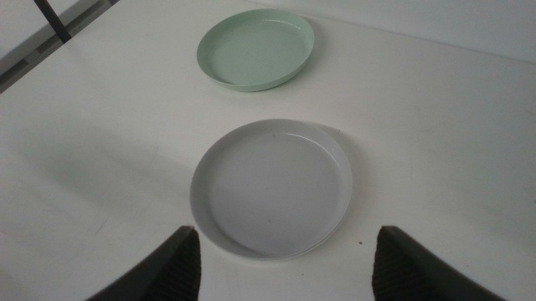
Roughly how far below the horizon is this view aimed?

approximately 51 degrees

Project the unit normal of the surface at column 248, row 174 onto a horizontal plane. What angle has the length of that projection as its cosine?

approximately 88 degrees

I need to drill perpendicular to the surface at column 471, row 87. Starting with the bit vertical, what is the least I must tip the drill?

approximately 0 degrees

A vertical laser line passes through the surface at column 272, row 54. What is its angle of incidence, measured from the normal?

approximately 1 degree

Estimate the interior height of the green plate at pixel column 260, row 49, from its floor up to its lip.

approximately 0.8 inches

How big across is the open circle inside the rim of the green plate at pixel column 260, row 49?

approximately 7.3 inches

